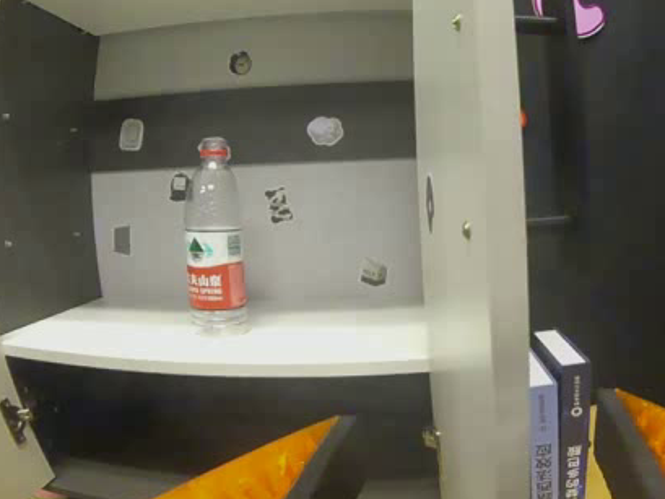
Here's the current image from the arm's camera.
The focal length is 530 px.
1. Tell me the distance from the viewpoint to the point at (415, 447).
Its depth is about 0.649 metres.
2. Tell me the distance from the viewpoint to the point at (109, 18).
Its depth is about 0.617 metres.
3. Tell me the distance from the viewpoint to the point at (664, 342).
Its depth is about 0.882 metres.
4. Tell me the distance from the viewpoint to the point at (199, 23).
Its depth is about 0.715 metres.
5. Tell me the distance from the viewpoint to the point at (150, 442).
Its depth is about 0.728 metres.
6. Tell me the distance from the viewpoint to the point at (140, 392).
Its depth is about 0.841 metres.
